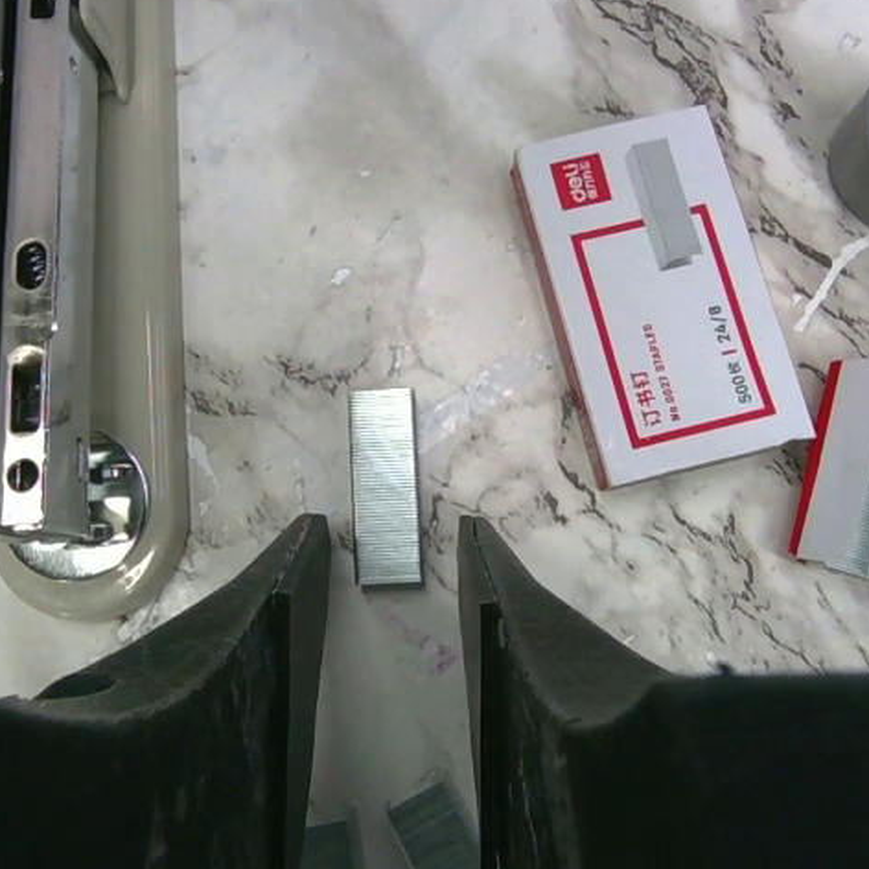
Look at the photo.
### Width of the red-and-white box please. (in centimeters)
4.0 centimeters

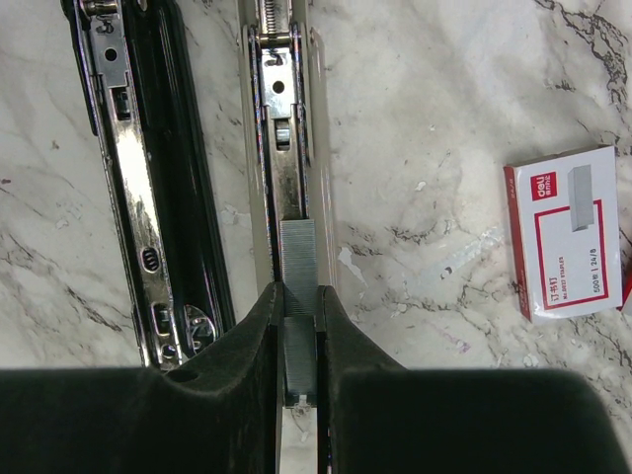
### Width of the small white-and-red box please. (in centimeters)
4.1 centimeters

